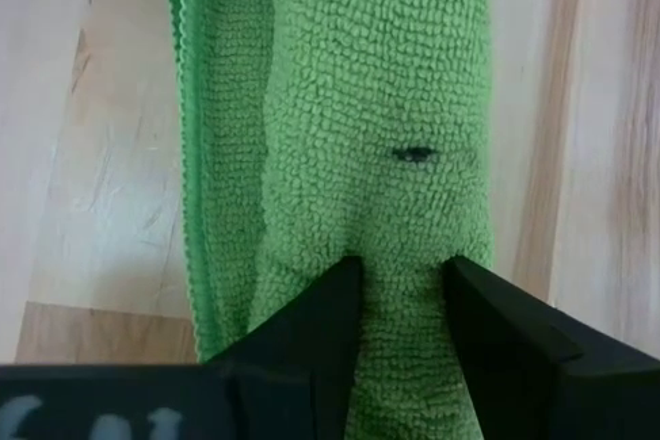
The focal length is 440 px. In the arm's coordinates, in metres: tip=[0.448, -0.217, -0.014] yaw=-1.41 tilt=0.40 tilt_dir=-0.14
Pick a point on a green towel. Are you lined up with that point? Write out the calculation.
Green towel: at (334, 39)
Where the gripper would land: (398, 277)
Offset right in the picture ≈ -0.017 m
Offset up in the picture ≈ 0.054 m
Picture right, in the arm's axes = (cos(yaw), sin(yaw)) = (cos(-1.41), sin(-1.41)) = (0.160, -0.987)
Picture up, in the arm's axes = (-sin(yaw), cos(yaw)) = (0.987, 0.160)
Move = offset right · picture right + offset up · picture up = -0.017 · (0.160, -0.987) + 0.054 · (0.987, 0.160) = (0.051, 0.025) m
Goal = tip + move = (0.448, -0.217) + (0.051, 0.025) = (0.499, -0.192) m
Length of the move = √(0.051² + 0.025²) = 0.057 m
Lined up (within 0.02 m)? 0.057 ≥ 0.02, so no
